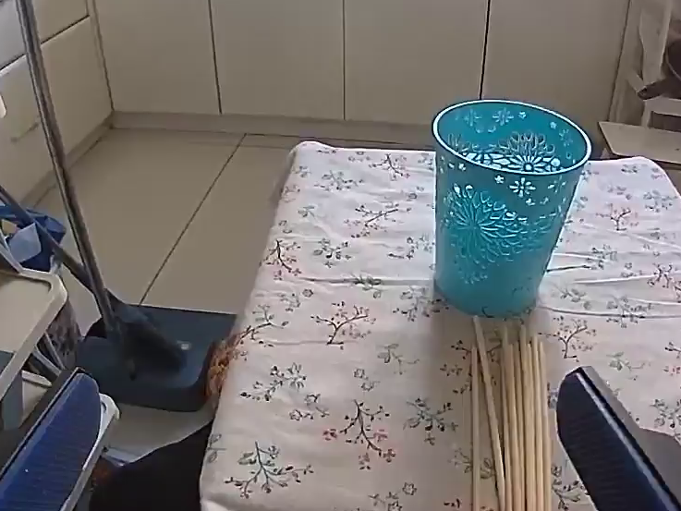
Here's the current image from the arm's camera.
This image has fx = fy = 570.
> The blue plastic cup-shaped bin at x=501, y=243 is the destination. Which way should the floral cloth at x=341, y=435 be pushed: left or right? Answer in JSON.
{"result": "right"}
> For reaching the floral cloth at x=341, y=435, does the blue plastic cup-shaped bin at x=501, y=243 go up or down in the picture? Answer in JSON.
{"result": "down"}
